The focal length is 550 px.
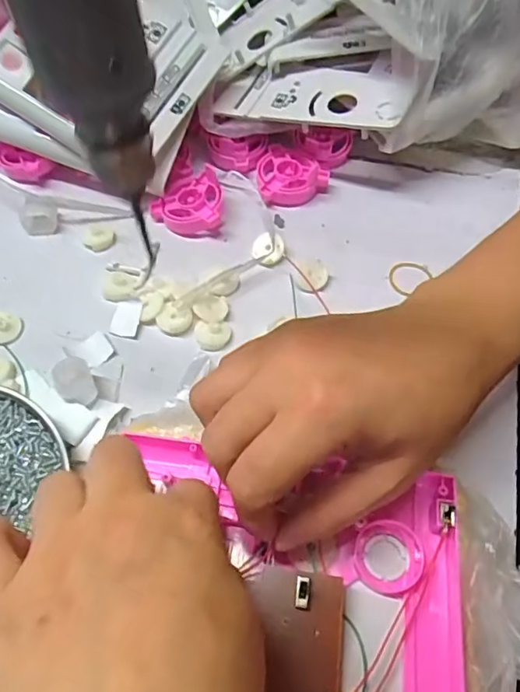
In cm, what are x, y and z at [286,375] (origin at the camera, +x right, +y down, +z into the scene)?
(1.0, 1.1, 20.4)

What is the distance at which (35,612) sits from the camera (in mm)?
163

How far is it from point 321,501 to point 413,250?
234 millimetres

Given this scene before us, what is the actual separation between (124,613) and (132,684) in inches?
0.77

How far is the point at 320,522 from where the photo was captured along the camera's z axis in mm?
224

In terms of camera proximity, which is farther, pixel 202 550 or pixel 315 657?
pixel 315 657

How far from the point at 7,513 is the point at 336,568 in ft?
0.546

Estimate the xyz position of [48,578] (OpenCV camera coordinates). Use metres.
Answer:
(-0.066, 0.072, 0.170)

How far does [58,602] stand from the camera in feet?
0.528

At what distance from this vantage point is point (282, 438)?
0.644ft

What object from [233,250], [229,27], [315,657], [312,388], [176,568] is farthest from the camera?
[229,27]

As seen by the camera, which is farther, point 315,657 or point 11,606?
point 315,657

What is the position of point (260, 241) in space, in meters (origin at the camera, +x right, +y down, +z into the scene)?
(0.000, -0.075, 0.391)

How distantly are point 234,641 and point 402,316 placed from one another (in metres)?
0.138

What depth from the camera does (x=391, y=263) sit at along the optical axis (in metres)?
0.388

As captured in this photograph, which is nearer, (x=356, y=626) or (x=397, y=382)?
(x=397, y=382)

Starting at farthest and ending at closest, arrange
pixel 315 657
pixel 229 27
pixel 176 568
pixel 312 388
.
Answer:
pixel 229 27, pixel 315 657, pixel 312 388, pixel 176 568

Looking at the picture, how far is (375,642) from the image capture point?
0.237 meters

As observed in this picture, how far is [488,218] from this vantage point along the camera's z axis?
16.36 inches

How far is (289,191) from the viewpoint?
41.1 centimetres

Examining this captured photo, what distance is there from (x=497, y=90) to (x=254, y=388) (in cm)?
33.3

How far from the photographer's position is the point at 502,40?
37.0cm

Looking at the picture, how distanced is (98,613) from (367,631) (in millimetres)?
136
